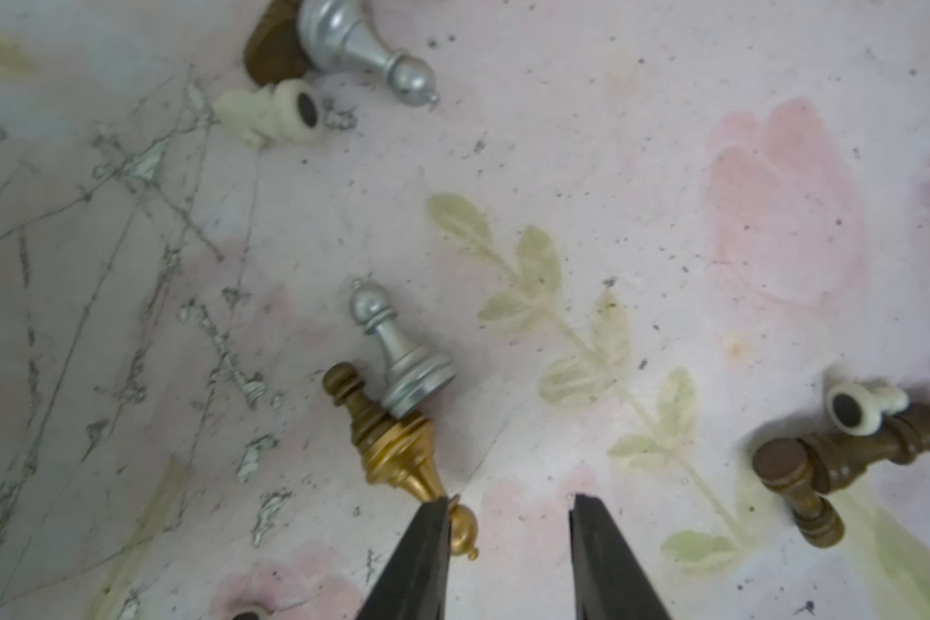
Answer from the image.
In a y-up frame laid over the photo, is the y component of the offset vector from the brown pawn at pixel (276, 59) toward the brass-gold pawn at pixel (392, 442) negative or positive?
[A] negative
[B] positive
A
Which vertical edge of the picture, right or left, is nearest to the brown pawn at pixel (276, 59)?
[A] right
[B] left
B
With x increasing rightward, is the step dx from the image centre to the brown pawn at pixel (276, 59) positive?
[A] no
[B] yes
A
